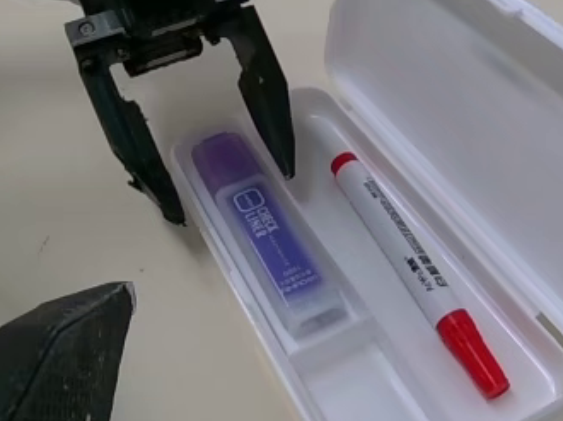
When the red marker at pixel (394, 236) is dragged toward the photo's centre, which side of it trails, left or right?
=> Right
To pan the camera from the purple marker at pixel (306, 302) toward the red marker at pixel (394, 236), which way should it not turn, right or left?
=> Left
